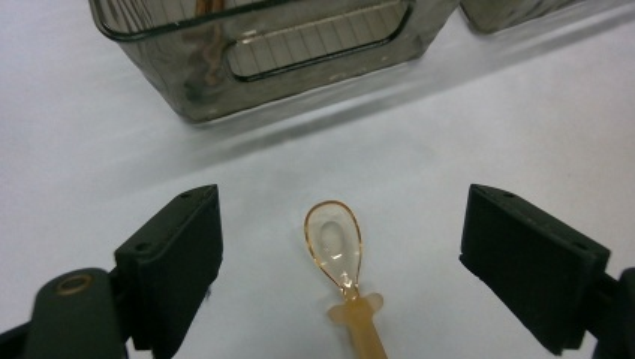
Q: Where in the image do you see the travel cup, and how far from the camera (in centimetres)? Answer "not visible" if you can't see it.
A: not visible
